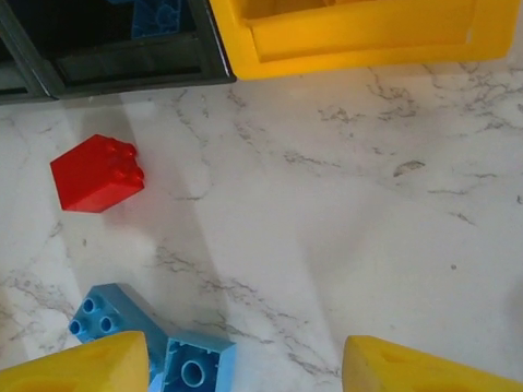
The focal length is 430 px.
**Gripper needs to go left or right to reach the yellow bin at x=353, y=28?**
right

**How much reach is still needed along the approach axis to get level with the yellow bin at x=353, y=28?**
127 mm

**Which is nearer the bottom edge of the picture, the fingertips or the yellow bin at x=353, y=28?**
the fingertips

